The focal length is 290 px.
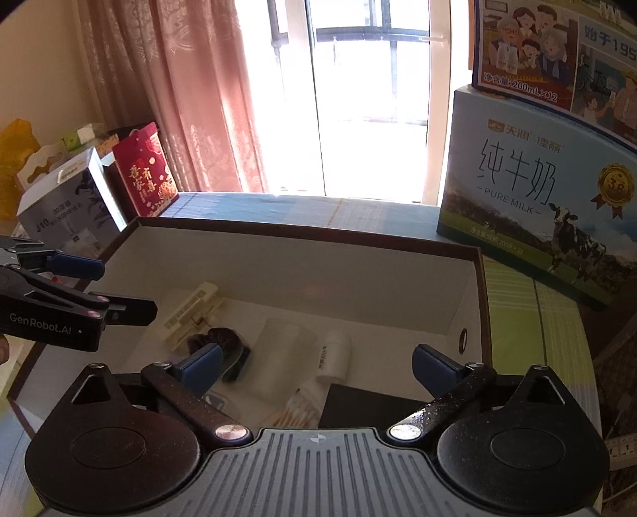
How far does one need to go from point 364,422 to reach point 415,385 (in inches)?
3.34

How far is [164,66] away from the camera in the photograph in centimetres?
102.3

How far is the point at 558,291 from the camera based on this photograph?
296 mm

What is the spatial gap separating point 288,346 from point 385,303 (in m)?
0.099

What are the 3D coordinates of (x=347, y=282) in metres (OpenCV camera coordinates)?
(0.026, 0.006, 0.262)

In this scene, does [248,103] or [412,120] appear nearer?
[248,103]

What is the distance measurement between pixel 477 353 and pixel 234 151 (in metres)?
1.433

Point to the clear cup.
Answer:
[284,350]

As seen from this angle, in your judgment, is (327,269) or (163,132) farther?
(163,132)

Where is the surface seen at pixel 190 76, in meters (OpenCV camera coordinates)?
(-0.604, -0.935, 1.080)

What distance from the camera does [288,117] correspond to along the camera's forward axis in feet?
4.452

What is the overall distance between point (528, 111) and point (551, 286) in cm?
22.2

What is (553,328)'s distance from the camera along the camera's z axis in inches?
10.40

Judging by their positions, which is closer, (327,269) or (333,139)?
(327,269)

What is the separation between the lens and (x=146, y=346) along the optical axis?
30.5 cm

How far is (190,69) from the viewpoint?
3.457ft

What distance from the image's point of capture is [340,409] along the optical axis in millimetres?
195

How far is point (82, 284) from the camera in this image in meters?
0.226
